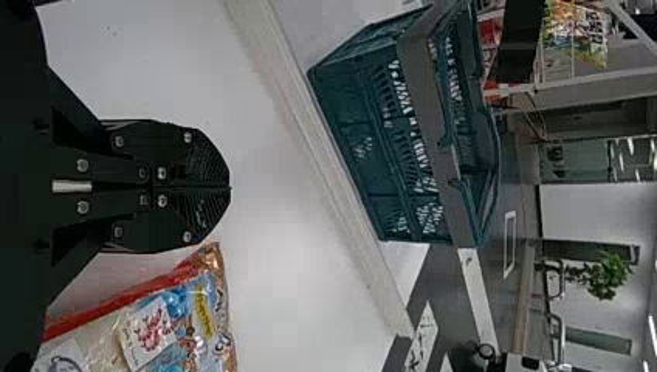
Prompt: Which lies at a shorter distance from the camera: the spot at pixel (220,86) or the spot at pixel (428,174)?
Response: the spot at pixel (220,86)

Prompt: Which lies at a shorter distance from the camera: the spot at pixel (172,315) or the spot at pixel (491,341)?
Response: the spot at pixel (172,315)

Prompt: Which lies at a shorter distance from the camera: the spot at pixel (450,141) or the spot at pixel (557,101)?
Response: the spot at pixel (450,141)

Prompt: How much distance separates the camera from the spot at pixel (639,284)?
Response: 760.1cm

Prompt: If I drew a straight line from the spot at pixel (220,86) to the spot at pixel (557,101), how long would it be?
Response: 422.9cm

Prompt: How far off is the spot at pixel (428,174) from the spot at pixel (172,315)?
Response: 32.5cm

